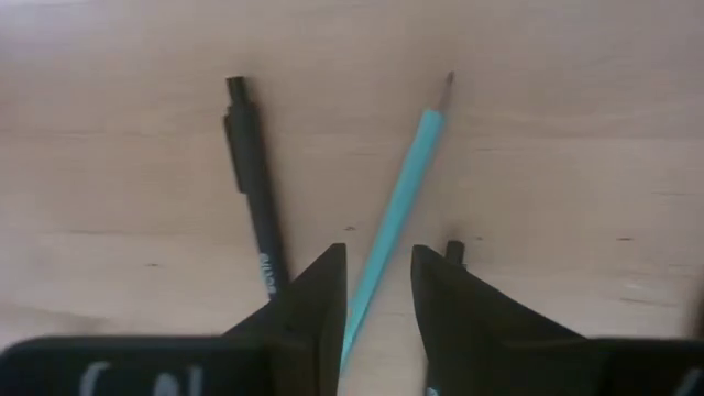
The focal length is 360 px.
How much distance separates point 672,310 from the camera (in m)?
0.127

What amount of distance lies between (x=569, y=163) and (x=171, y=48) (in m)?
0.142

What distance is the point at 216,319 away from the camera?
0.556ft

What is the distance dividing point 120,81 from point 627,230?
7.48 inches

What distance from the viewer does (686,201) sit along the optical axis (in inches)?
4.45

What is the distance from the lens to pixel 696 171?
109mm

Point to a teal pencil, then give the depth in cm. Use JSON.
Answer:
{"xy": [402, 175], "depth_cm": 12.5}

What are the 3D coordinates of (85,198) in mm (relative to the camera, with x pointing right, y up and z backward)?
(-119, 0, -158)

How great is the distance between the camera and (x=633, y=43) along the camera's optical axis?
0.100 m

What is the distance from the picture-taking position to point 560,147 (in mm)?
114

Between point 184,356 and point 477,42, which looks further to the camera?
point 477,42

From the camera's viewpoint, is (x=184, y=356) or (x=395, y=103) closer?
(x=184, y=356)

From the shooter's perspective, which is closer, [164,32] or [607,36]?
[607,36]

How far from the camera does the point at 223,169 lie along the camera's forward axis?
14.0 centimetres

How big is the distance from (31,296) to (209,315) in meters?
0.104

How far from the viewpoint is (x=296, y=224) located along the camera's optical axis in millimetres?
143

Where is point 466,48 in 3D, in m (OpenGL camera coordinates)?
(0.036, 0.046, -0.109)

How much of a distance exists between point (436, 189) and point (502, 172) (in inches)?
0.89
